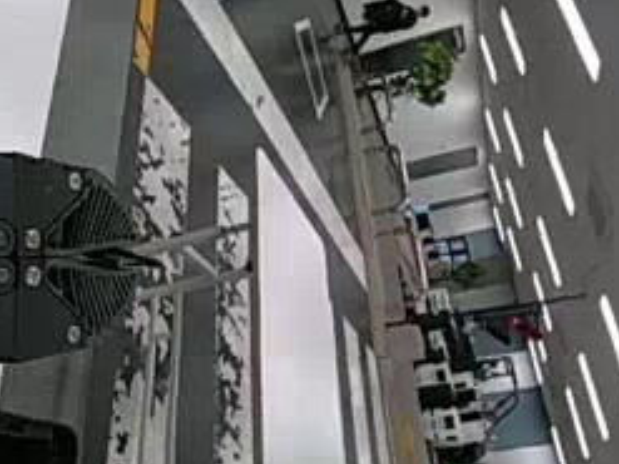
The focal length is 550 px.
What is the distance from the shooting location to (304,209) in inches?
188.10

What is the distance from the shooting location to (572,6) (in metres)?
5.05

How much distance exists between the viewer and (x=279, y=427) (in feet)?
3.83

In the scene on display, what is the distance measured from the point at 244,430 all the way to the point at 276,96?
9.570 feet

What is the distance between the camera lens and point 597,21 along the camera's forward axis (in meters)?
4.71

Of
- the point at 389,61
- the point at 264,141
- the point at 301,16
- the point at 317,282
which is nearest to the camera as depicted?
the point at 317,282

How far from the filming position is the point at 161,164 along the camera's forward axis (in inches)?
98.10

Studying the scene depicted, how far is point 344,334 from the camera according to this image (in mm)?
5155

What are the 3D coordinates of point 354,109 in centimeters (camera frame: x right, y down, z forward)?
(65.1, -177.5, 796.8)

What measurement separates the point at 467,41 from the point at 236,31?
6175 mm

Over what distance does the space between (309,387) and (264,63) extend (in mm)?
3631

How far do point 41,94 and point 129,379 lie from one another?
4.749 ft

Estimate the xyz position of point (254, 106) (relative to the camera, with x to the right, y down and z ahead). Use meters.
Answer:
(-0.405, -0.915, 4.028)

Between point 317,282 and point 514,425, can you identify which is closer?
point 317,282

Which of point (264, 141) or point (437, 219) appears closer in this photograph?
point (264, 141)

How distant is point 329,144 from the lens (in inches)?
260.67

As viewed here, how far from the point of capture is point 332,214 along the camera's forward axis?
229.64 inches

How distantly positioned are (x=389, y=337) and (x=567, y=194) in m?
2.73

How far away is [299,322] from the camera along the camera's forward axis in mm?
1462

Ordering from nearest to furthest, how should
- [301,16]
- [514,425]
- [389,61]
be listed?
[301,16]
[389,61]
[514,425]

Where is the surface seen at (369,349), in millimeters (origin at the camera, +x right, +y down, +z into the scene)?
(680, 1342, 6137)

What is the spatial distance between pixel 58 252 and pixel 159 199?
2305mm

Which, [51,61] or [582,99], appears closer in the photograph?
[51,61]
